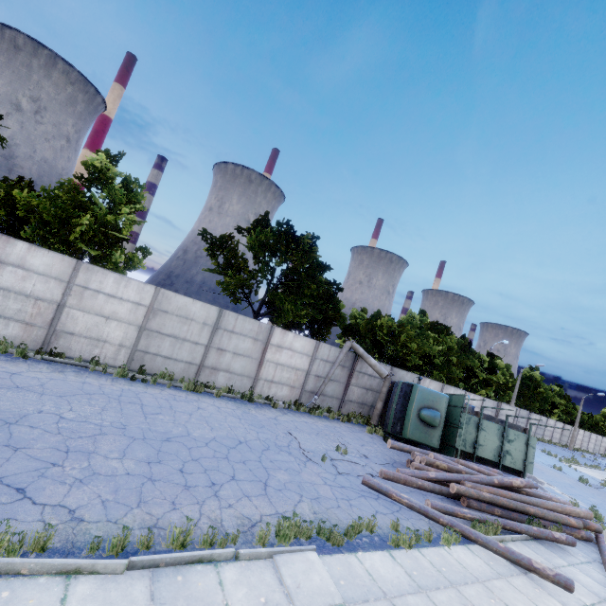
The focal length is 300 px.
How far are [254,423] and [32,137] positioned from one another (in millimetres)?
90812

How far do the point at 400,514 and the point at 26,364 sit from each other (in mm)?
12600

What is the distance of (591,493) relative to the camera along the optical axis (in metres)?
20.7

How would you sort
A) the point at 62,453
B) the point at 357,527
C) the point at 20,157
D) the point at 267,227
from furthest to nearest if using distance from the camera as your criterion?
the point at 20,157, the point at 267,227, the point at 357,527, the point at 62,453

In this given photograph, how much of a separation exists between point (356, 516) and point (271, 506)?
2.38 meters

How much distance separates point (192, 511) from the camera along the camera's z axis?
19.3 ft

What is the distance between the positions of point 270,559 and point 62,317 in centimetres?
1139

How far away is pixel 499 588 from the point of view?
6820 mm

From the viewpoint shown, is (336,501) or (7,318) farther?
(7,318)

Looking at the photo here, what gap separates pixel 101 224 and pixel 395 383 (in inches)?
693

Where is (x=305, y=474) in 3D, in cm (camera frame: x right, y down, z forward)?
(7, 511, 902)

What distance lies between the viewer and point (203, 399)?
12.5m

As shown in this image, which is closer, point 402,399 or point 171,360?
point 171,360

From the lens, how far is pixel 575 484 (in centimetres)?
2202

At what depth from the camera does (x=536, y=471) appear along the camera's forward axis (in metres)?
21.9

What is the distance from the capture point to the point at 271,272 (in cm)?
1908

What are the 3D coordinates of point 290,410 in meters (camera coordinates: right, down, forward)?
(-0.65, 5.46, 15.38)

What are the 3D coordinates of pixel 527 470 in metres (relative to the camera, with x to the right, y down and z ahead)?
(12.58, 9.35, 16.95)

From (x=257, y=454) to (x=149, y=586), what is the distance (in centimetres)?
515

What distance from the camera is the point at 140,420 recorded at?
8.81 meters

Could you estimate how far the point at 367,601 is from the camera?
5195 millimetres

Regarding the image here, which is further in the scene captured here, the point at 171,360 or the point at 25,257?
the point at 171,360

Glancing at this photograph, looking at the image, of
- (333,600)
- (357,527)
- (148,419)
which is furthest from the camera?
(148,419)
